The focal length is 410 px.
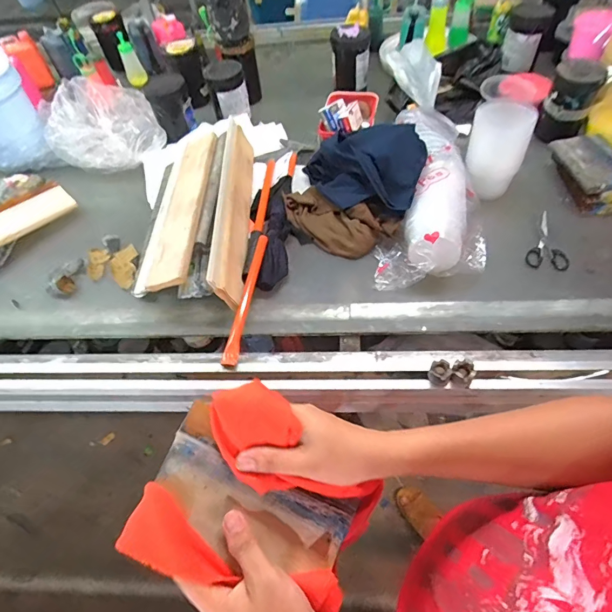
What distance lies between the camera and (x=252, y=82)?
112.5 cm

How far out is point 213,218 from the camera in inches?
33.40

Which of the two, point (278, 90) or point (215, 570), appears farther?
point (278, 90)

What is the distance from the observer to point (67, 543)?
1302 mm

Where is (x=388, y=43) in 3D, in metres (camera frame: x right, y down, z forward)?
(0.247, -0.784, 1.224)

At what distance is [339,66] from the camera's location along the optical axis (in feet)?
3.62

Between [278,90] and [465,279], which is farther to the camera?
[278,90]

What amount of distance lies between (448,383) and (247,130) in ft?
2.74

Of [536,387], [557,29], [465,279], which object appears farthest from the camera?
[557,29]

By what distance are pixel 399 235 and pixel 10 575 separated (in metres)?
1.52

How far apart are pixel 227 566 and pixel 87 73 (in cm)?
132.9

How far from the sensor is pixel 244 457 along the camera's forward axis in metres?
0.37

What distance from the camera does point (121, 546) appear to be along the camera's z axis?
0.34 m

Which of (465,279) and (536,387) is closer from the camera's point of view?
(536,387)

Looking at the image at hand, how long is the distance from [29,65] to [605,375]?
1.69 meters

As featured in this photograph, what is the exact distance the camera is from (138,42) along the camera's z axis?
124.0 cm

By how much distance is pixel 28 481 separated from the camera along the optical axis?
1362 millimetres

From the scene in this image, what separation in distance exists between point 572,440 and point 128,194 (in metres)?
1.04

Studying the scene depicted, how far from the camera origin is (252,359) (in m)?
0.76

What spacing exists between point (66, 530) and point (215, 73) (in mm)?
1440

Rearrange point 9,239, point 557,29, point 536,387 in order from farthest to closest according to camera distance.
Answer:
point 557,29
point 9,239
point 536,387

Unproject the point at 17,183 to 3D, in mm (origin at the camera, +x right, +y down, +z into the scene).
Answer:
(-714, -302, 1013)

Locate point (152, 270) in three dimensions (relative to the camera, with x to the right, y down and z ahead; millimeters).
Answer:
(-300, -70, 801)
